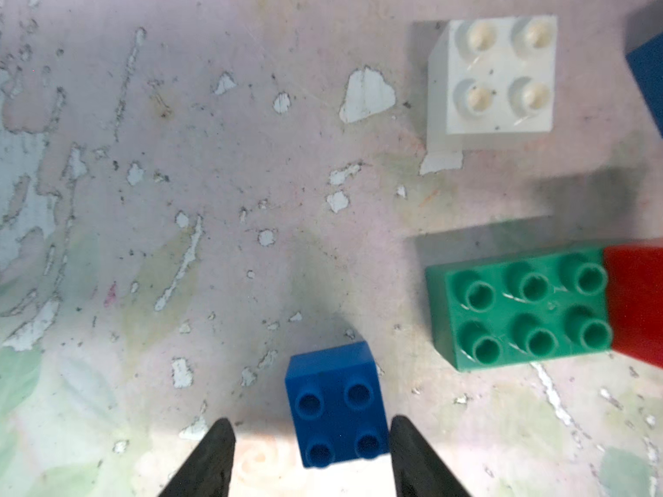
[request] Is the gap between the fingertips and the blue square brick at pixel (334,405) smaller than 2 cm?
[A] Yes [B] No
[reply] A
